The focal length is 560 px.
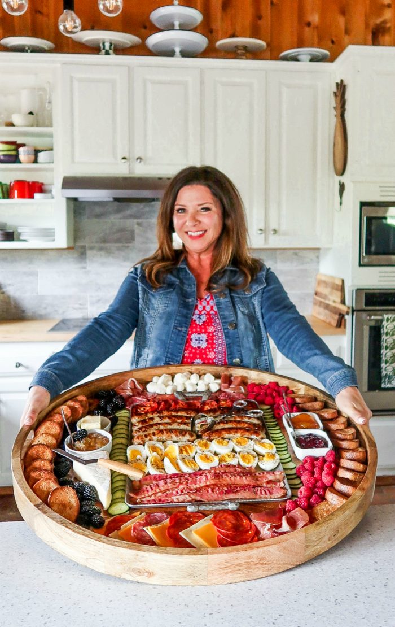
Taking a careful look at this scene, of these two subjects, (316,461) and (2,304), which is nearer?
(316,461)

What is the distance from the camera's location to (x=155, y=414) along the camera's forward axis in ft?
5.28

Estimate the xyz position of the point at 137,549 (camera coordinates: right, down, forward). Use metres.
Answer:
(-0.10, 0.40, 0.97)

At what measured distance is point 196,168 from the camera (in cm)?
219

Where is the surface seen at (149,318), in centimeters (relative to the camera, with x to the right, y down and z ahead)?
(-18, 2, 216)

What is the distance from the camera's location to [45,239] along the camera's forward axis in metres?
3.48

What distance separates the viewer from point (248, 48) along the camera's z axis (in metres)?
3.63

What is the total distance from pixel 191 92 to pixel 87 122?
0.66m

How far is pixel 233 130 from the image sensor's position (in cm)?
347

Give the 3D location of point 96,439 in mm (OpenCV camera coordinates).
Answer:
(-258, 319, 1436)

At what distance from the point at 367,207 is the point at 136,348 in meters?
1.84

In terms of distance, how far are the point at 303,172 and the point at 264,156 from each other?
0.88 ft

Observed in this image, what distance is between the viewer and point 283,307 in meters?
2.08

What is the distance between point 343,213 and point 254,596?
9.25 ft

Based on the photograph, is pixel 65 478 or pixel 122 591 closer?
pixel 122 591

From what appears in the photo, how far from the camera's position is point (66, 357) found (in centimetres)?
173

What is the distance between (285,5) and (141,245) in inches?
74.6

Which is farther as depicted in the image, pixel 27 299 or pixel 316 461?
pixel 27 299

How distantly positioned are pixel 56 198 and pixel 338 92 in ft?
5.99

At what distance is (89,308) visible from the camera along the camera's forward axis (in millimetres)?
3941

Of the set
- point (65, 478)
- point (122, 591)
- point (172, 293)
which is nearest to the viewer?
point (122, 591)

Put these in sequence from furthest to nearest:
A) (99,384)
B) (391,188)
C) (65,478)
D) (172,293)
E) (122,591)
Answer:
(391,188), (172,293), (99,384), (65,478), (122,591)

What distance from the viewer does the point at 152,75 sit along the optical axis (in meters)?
3.39
